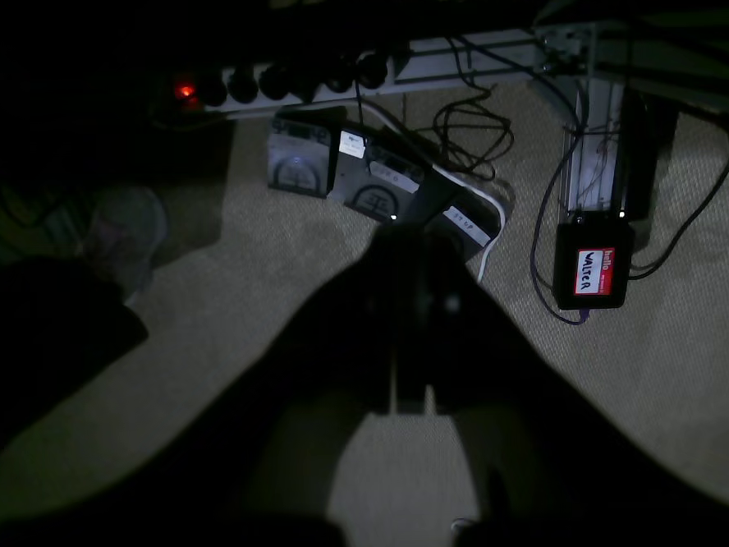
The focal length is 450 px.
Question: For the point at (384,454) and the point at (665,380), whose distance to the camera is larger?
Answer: point at (384,454)

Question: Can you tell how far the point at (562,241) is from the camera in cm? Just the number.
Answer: 63.5

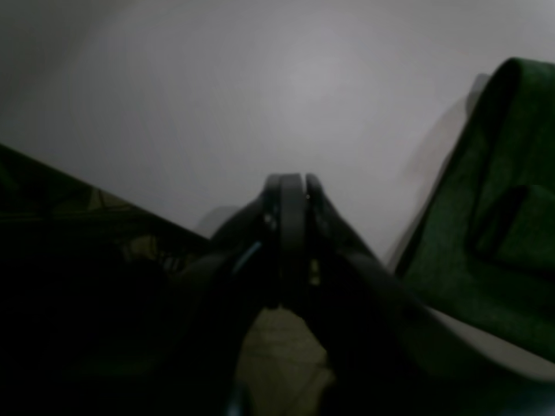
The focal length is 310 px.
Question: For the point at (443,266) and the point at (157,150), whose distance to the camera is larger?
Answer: point at (157,150)

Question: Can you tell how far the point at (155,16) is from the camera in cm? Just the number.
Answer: 22.1

